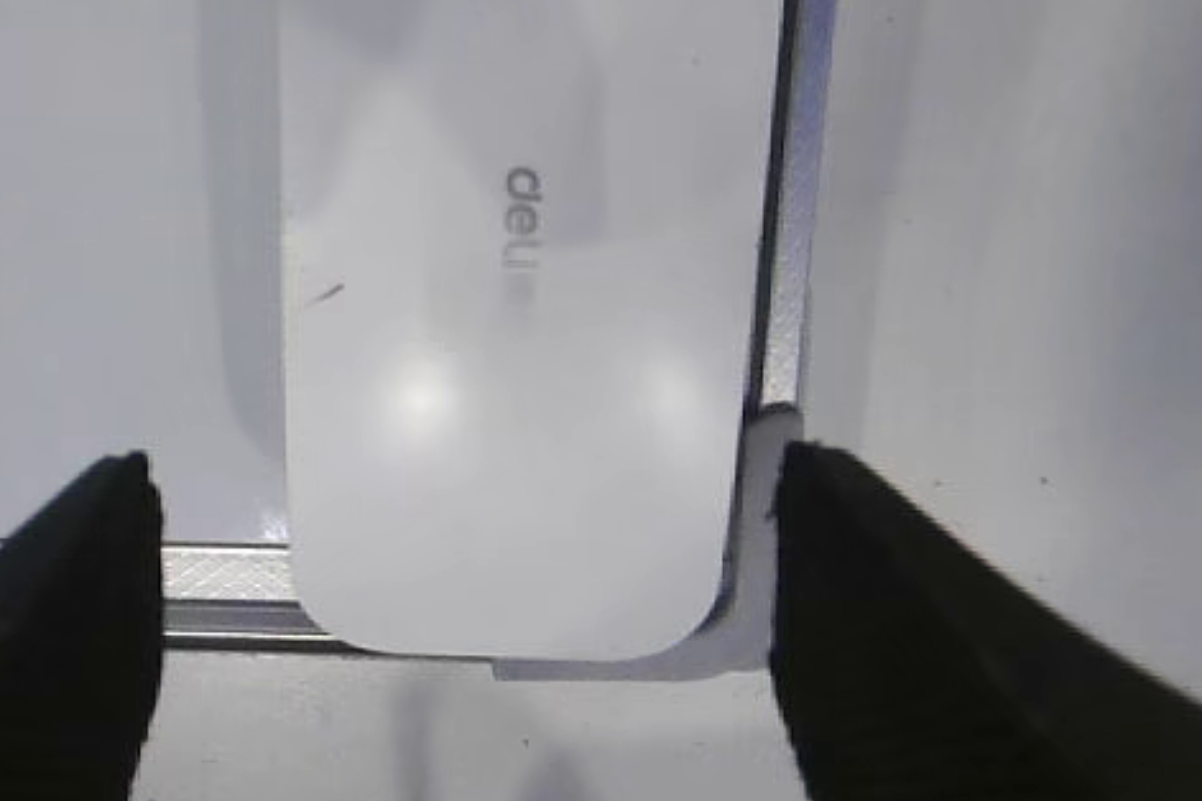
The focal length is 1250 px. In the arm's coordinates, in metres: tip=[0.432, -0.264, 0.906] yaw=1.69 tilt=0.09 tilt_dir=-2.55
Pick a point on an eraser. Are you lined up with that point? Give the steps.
Eraser: pixel (529, 174)
Where the gripper would land: (467, 340)
Error right in the picture ≈ 0.008 m
Error up in the picture ≈ 0.022 m
Picture right, in the arm's axes = (cos(yaw), sin(yaw)) = (cos(1.69), sin(1.69)) = (-0.119, 0.993)
Picture up, in the arm's axes = (-sin(yaw), cos(yaw)) = (-0.993, -0.119)
Move = error right * picture right + error up * picture up = 0.008 * (-0.119, 0.993) + 0.022 * (-0.993, -0.119) = (-0.023, 0.005) m
Goal = tip + move = (0.432, -0.264) + (-0.023, 0.005) = (0.409, -0.259) m
Distance to move = sqrt((-0.023)^2 + 0.005^2) = 0.024 m
Lined up (within 0.02 m)? 0.024 >= 0.02, so no
